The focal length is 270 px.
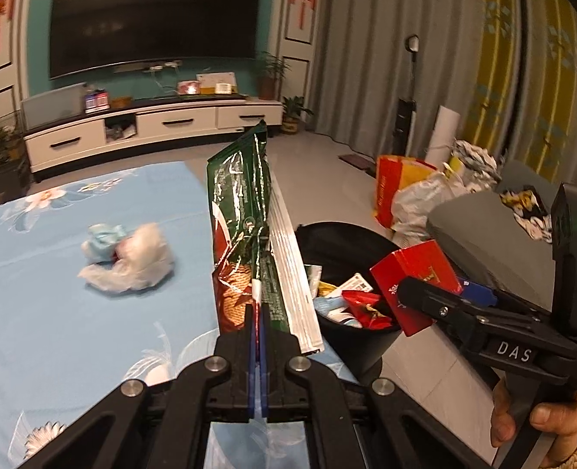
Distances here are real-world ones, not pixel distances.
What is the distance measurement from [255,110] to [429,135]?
4.558 feet

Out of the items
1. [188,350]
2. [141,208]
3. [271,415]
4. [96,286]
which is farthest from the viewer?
[141,208]

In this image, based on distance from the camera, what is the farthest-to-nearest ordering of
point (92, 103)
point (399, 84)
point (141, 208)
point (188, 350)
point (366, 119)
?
1. point (366, 119)
2. point (399, 84)
3. point (92, 103)
4. point (141, 208)
5. point (188, 350)

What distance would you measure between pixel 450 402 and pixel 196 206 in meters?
0.886

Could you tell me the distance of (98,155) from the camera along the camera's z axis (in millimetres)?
1448

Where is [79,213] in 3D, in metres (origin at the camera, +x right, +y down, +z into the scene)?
(-0.376, -0.043, 0.374)

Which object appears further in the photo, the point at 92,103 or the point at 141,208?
the point at 92,103

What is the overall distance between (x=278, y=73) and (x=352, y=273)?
2293mm

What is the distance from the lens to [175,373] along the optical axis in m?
0.207

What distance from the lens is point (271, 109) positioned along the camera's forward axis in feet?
6.868

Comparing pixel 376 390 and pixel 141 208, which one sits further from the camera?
pixel 141 208

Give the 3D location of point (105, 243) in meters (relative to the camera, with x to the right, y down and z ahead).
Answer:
(-0.223, 0.009, 0.271)

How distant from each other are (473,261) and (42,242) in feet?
3.101

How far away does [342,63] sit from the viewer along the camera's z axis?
2133 mm

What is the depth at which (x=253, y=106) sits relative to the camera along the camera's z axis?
1.982 m

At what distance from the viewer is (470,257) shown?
59.4 centimetres

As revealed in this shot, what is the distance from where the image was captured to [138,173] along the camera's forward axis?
1.687 feet

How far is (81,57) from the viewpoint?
112.5 cm

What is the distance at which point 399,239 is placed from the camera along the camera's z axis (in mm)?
1097

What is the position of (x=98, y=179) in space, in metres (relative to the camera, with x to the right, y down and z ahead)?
(-0.418, -0.128, 0.474)

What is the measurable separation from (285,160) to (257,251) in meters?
1.825

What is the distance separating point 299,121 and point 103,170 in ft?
6.298

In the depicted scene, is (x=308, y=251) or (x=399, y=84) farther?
(x=399, y=84)
